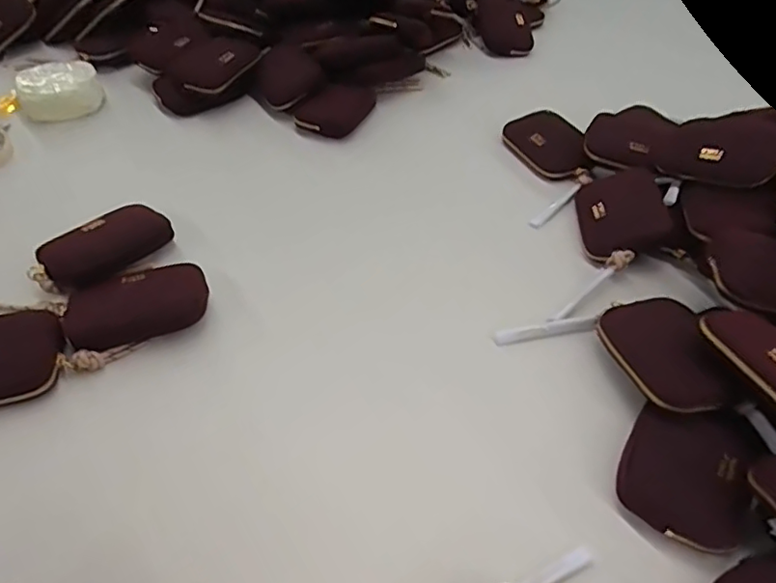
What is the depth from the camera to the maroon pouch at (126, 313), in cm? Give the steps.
Opposite edges: (62, 329), (207, 285)
Real size across the line of sight ≈ 13.7 cm
Size in the image = sqrt((207 - 62)^2 + (329 - 285)^2) = 152 px
Focal length ≈ 560 px
Depth = focal length * real size / size in the image = 560 * 13.7 / 152 = 50.5 cm
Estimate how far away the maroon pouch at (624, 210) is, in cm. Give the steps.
Opposite edges: (579, 232), (669, 209)
Real size across the line of sight ≈ 9.8 cm
Size in the image = sqrt((669 - 579)^2 + (232 - 209)^2) = 93 px
Depth = focal length * real size / size in the image = 560 * 9.8 / 93 = 59.0 cm
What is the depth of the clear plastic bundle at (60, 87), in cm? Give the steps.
Opposite edges: (14, 92), (104, 92)
Real size across the line of sight ≈ 11.9 cm
Size in the image = 104 - 14 = 90 px
Depth = focal length * real size / size in the image = 560 * 11.9 / 90 = 74.0 cm
